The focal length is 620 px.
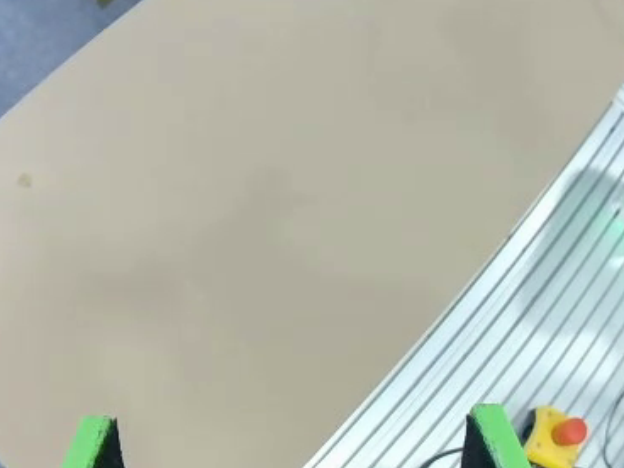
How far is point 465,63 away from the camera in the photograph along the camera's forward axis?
84.9 cm

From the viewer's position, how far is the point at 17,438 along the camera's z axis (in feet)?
2.109

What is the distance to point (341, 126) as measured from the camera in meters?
0.798

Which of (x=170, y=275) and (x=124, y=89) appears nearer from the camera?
(x=170, y=275)

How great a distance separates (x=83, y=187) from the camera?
74.1cm

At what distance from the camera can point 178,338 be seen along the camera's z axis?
2.288ft

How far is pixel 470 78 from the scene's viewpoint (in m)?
0.841

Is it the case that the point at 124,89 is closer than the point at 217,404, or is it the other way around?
the point at 217,404

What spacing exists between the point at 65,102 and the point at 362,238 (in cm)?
43.5

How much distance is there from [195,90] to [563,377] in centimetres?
67.9

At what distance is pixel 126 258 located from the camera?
0.719 metres

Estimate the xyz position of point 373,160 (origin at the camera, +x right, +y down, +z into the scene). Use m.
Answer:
(0.080, -0.095, 0.787)

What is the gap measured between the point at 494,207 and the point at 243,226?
32.6 cm

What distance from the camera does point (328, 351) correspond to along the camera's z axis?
709 mm

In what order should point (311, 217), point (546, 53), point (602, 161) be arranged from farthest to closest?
1. point (602, 161)
2. point (546, 53)
3. point (311, 217)

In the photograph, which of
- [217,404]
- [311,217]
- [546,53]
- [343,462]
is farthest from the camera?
[546,53]

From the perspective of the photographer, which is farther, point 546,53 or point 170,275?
point 546,53

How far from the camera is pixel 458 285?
74.8 cm

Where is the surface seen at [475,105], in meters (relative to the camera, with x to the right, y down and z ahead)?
(0.229, -0.179, 0.829)

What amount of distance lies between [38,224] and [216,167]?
23.8 cm

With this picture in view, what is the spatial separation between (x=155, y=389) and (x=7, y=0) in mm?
1766

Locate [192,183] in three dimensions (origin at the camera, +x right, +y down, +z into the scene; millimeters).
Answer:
(-148, -63, 755)

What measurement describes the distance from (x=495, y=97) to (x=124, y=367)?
613 millimetres
